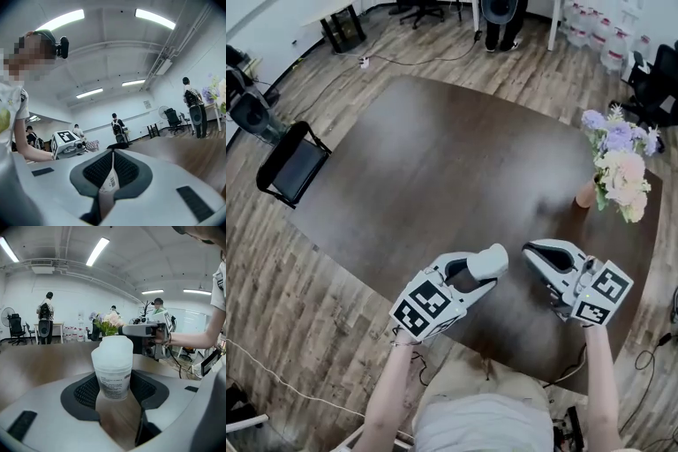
what depth is point (121, 142) at About 3.7 ft
Depth-wise, how much farther is point (150, 114) than point (91, 69)? About 5.1 ft
Give the depth of point (111, 74) relative to the camera. About 9.1 ft
How far does point (56, 93) lie from the point of view of this shot? About 8.6 ft
